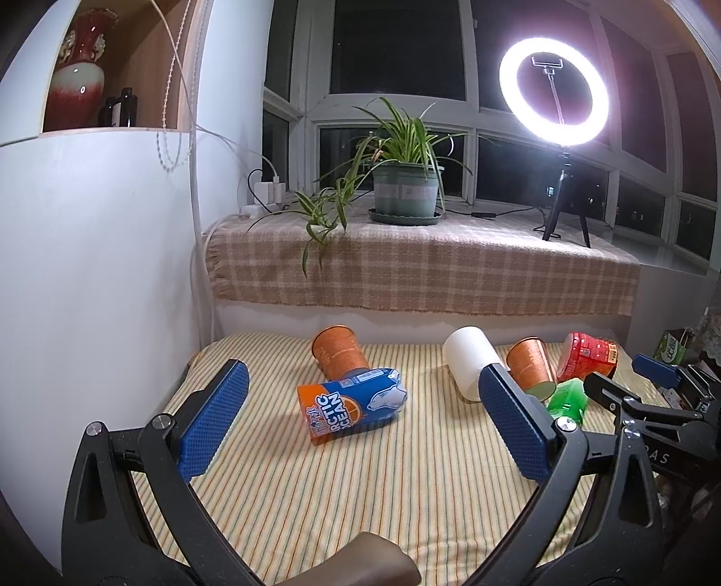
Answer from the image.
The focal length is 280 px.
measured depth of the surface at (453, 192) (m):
1.109
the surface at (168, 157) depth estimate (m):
0.335
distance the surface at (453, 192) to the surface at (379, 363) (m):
0.937
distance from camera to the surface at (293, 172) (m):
1.054
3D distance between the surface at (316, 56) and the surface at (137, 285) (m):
1.131
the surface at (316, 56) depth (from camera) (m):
0.868
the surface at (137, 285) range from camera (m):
0.308
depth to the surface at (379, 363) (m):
0.429
